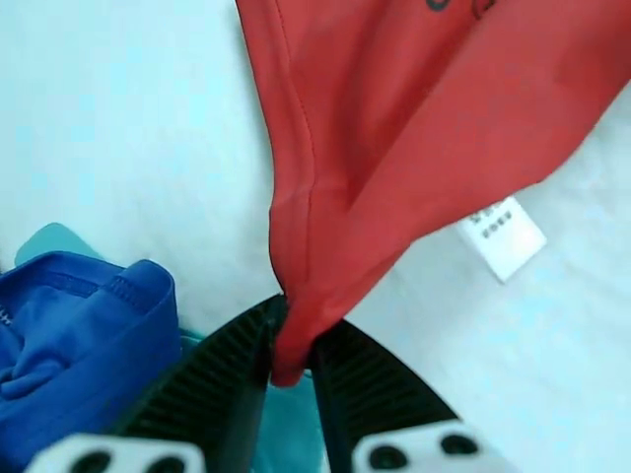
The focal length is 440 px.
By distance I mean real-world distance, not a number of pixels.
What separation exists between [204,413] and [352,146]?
9.7 centimetres

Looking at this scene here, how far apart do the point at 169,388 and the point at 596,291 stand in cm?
13.4

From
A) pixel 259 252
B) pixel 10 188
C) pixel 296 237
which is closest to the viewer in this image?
pixel 296 237

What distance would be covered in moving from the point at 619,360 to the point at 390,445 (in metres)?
0.109

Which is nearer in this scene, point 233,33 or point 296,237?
point 296,237

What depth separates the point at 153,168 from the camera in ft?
0.684

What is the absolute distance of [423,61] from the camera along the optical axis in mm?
144

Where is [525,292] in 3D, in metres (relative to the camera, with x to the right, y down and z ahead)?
(0.071, 0.019, 0.153)

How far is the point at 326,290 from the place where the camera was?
0.122 meters

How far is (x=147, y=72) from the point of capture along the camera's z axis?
0.214m

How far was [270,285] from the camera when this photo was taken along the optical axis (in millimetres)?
185

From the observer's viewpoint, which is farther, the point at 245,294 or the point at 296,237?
the point at 245,294

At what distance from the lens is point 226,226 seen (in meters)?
0.193

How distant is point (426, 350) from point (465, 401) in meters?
0.021

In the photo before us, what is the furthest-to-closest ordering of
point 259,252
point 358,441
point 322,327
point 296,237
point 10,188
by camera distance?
point 10,188, point 259,252, point 296,237, point 322,327, point 358,441

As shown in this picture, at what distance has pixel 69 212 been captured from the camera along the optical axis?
22.3 cm

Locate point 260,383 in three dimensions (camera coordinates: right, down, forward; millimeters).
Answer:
(-14, 36, 110)

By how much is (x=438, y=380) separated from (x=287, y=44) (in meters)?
0.135

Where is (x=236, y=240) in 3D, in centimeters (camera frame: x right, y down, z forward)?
(-3.4, 0.2, 19.1)

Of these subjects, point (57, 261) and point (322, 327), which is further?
point (57, 261)

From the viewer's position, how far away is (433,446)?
0.074m

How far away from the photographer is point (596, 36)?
0.433 ft

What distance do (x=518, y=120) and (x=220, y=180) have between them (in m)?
0.120
